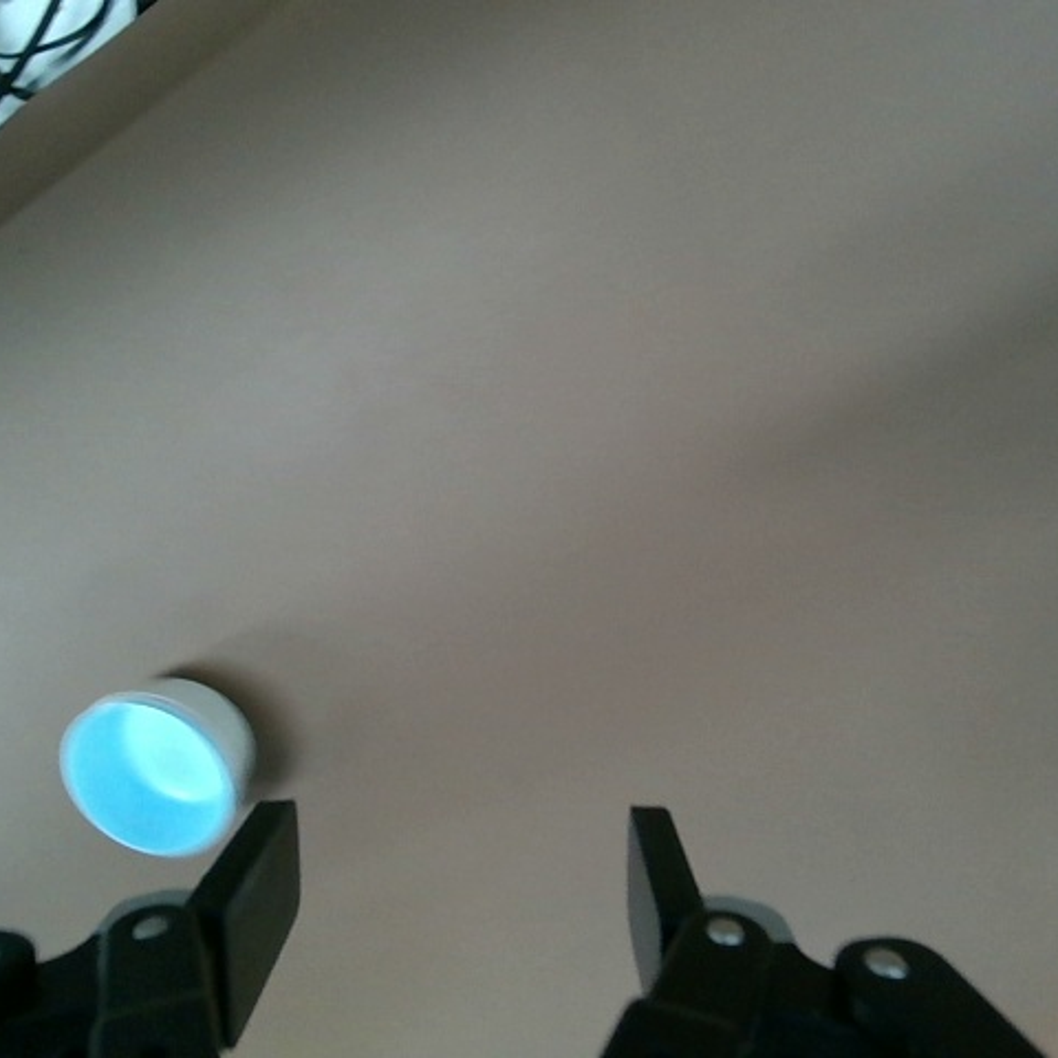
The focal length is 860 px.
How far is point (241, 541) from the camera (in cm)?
57.2
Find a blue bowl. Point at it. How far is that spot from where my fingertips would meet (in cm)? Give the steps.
Where the fingertips would meet: at (467, 843), depth ≈ 16.4 cm
Blue bowl: at (144, 776), depth ≈ 60.7 cm
Forward = object depth - fingertip depth = 60.7 - 16.4 = 44.3 cm
Right of the fingertips ≈ -26.1 cm
Down from the fingertips ≈ 11.5 cm
Total distance = sqrt(forward^2 + right^2 + down^2) = sqrt(44.3^2 + (-26.1)^2 + 11.5^2) = 52.7 cm
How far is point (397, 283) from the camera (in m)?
0.503
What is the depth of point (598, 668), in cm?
56.1
